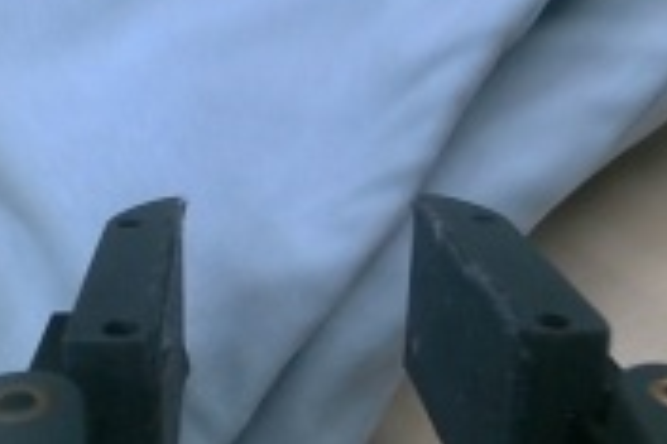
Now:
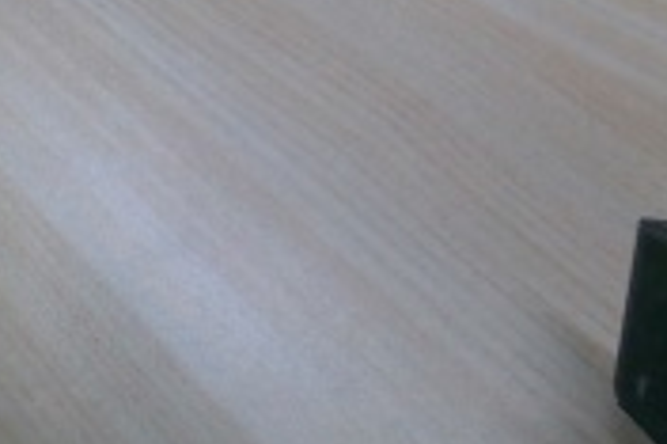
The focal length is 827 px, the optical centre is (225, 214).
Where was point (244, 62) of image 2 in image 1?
out of view
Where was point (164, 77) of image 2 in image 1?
out of view
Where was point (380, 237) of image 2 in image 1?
out of view
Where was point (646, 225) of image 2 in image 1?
on the gripper
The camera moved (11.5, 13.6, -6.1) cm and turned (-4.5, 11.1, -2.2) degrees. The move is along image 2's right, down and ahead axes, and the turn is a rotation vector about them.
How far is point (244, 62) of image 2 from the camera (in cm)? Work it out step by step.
Match in image 1: out of view, so can't triangulate
Depth: about 13.9 cm
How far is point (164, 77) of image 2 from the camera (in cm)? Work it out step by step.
Match in image 1: out of view, so can't triangulate
Depth: about 13.8 cm
